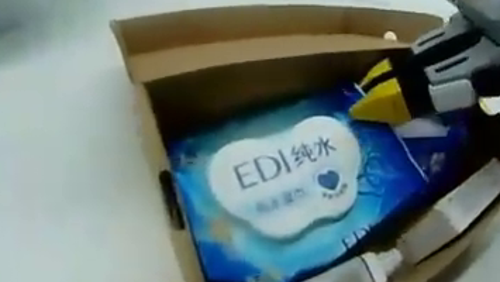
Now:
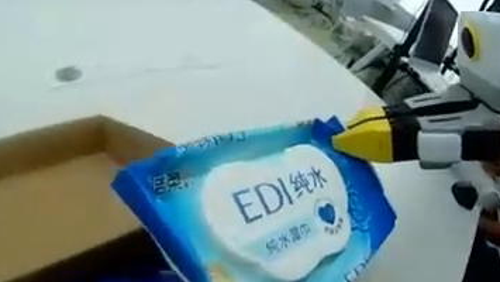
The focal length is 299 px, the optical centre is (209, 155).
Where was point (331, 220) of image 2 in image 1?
moved
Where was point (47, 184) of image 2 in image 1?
[318, 43]
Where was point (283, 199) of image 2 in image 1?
moved
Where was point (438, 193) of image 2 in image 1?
out of view
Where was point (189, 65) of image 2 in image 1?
[374, 0]
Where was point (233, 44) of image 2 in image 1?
out of view
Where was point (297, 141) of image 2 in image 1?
moved
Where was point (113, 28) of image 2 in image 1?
out of view
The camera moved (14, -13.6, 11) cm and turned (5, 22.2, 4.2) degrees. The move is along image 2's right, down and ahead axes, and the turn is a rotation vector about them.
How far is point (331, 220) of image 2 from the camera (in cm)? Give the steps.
Same point in image 1: it moved, so can't triangulate
Depth by eye ≈ 16.7 cm
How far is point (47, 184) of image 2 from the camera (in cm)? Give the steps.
Same point in image 1: (318, 43)
Lens distortion: too large to triangulate
Depth by eye ≈ 25.1 cm
